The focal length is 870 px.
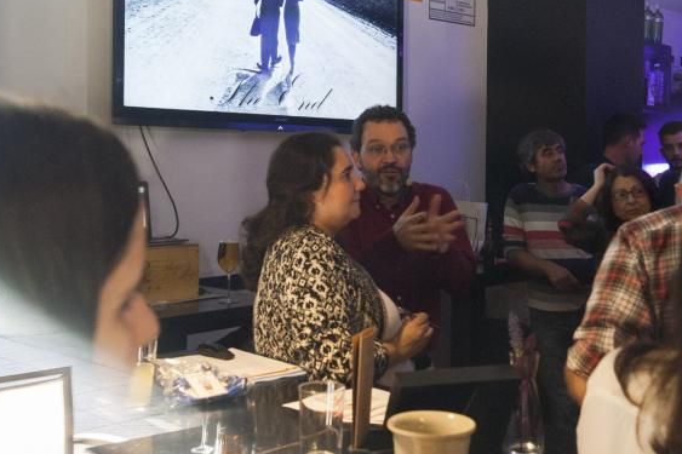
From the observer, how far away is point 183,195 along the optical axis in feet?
11.6

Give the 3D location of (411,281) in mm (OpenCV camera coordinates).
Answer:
(211, 161, 2603)

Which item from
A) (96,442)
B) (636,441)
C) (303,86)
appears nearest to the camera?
(636,441)

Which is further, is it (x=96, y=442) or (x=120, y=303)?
(x=96, y=442)

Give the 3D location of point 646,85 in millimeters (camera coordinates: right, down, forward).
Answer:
(2032, -941, 5628)

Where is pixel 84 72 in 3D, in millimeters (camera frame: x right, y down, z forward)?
(-69, -42, 234)

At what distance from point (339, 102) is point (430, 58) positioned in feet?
3.09

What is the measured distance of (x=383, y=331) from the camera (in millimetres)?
1937

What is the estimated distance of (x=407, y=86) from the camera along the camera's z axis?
4469mm

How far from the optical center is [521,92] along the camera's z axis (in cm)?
486

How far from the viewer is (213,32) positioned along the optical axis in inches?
127

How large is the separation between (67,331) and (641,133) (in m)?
3.95

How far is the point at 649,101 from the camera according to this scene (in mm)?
5891

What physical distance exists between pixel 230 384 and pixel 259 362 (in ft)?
0.46

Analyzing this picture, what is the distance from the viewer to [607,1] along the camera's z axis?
4728 mm

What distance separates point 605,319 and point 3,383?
60.7 inches

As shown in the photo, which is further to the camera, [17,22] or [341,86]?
[341,86]

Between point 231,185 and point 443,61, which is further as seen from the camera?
point 443,61

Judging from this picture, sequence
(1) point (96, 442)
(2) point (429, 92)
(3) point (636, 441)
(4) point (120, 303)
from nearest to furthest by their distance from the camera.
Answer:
(4) point (120, 303), (3) point (636, 441), (1) point (96, 442), (2) point (429, 92)

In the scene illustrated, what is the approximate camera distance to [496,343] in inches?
161

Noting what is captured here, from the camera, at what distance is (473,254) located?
284 cm

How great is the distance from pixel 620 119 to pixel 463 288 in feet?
5.06

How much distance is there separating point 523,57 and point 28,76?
485cm
